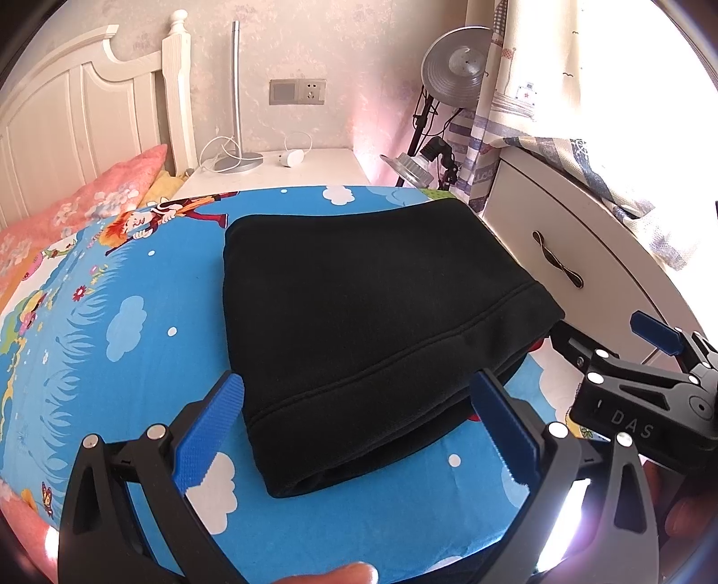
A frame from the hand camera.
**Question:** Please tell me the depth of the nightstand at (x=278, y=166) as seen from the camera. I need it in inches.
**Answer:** Somewhere near 27.1 in.

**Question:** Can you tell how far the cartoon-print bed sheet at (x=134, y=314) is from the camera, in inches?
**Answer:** Maybe 10.6 in.

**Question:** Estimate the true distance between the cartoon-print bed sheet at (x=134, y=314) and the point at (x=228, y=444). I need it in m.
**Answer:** About 0.216 m.

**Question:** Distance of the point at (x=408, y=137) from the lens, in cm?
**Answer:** I'd say 84.6 cm.

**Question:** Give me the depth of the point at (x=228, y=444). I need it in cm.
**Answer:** I'd say 19.5 cm.

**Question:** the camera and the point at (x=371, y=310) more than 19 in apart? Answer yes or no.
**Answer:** no

